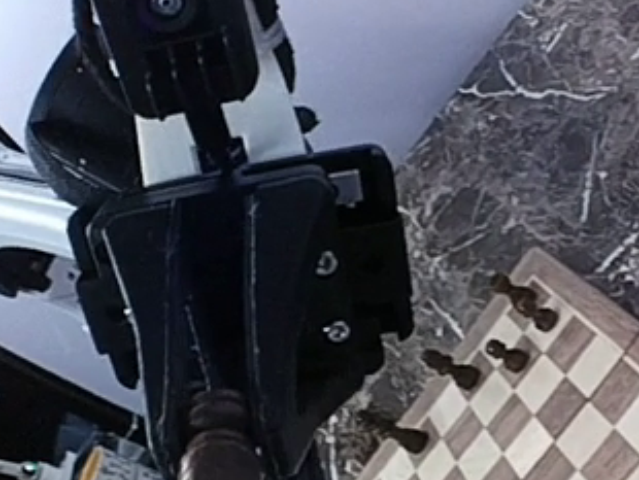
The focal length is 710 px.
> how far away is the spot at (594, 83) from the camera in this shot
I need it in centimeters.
57.4
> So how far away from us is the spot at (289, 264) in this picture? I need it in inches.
6.5
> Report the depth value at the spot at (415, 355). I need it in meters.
0.597
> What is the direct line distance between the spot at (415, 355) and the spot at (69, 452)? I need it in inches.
42.2
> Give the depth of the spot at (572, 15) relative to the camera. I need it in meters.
0.676
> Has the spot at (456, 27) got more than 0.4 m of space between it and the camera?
yes
